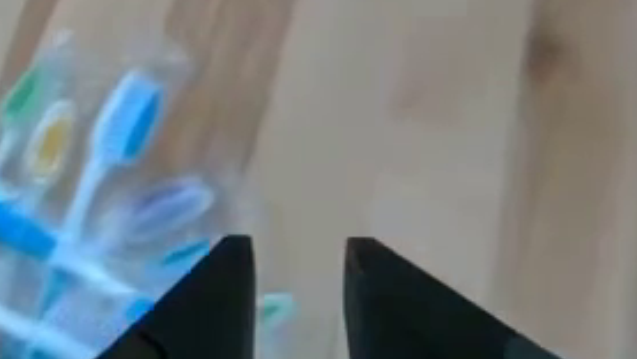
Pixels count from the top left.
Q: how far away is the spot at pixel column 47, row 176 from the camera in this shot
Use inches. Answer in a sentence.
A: The spot at pixel column 47, row 176 lies at roughly 9.7 inches from the camera.
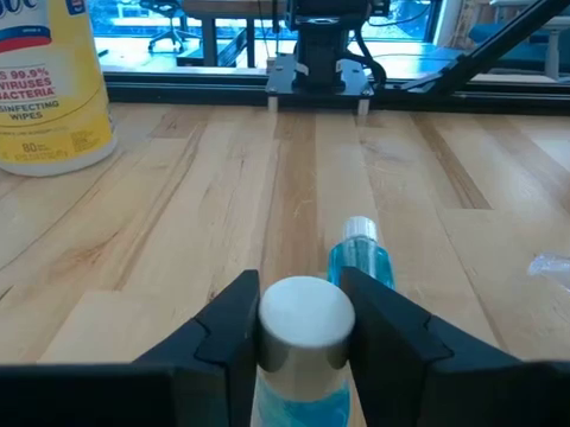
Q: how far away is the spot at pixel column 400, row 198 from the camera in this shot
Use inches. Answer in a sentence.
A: The spot at pixel column 400, row 198 lies at roughly 12.0 inches from the camera.
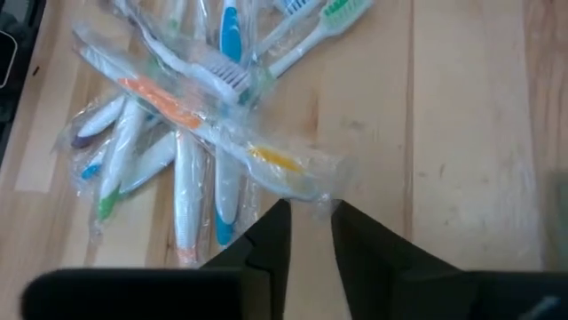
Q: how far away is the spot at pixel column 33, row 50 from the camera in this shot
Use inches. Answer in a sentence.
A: The spot at pixel column 33, row 50 lies at roughly 8.9 inches from the camera.
